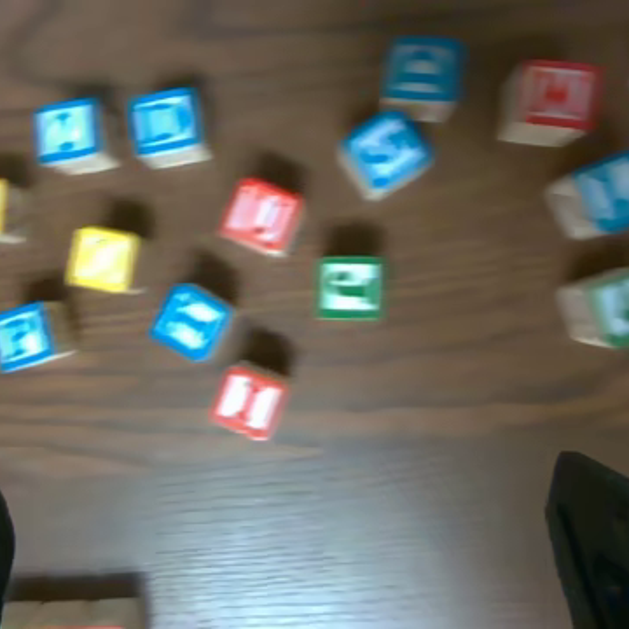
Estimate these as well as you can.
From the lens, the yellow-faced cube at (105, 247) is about 0.290m away.
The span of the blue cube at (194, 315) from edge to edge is 0.034m.
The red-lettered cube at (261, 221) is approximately 0.034m in width.
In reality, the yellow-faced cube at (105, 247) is 0.035m wide.
